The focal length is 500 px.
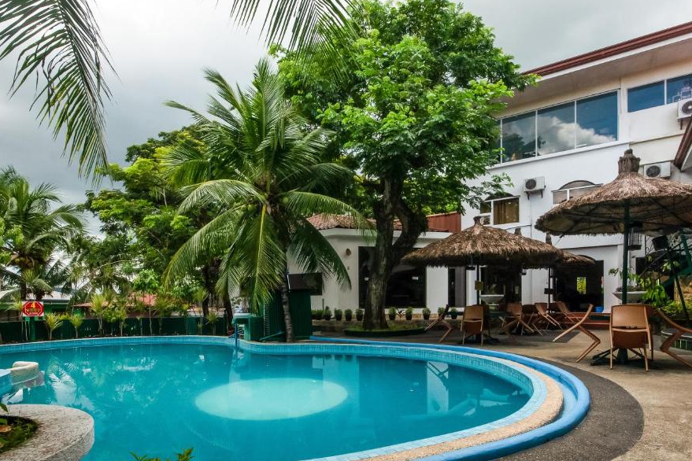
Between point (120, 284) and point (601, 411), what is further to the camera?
point (120, 284)

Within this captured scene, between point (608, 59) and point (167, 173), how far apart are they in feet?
43.9

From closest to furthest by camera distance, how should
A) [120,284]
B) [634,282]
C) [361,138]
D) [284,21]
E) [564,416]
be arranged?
[284,21]
[564,416]
[361,138]
[634,282]
[120,284]

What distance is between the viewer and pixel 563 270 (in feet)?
56.7

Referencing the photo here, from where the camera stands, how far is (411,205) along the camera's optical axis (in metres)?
14.4

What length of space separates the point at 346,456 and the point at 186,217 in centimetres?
1332

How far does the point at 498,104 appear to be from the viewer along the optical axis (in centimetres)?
1275

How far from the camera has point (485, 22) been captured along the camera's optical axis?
13654 mm

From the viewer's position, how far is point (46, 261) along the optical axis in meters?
17.7

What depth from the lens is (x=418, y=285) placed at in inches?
750

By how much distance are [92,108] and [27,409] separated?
5.66ft

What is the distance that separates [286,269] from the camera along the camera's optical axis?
1189cm

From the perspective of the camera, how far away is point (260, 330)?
12.8 m

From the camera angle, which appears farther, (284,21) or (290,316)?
(290,316)

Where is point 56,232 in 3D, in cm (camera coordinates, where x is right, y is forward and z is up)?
(-998, 1757, -6)

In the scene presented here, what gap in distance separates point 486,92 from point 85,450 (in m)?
10.9

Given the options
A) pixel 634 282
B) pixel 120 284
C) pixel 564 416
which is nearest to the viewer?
pixel 564 416

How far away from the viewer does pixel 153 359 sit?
39.7 feet

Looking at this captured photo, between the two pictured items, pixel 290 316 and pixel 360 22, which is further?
pixel 290 316

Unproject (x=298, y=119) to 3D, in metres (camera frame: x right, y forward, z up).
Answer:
(-1.18, 12.55, 2.77)

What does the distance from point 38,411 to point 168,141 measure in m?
20.5

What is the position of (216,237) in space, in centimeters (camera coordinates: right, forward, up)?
(-295, 1150, -15)

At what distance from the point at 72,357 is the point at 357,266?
9312 mm
